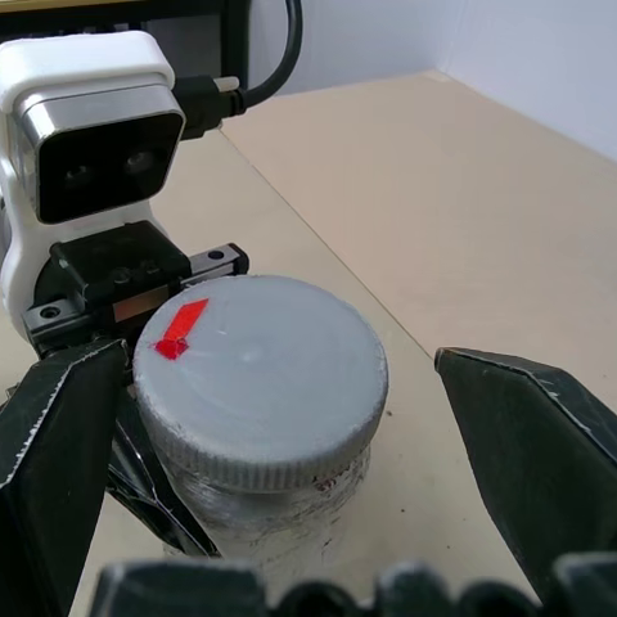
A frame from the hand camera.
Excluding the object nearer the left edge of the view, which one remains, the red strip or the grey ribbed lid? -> The grey ribbed lid.
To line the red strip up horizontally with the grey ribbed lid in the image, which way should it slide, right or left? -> Right.
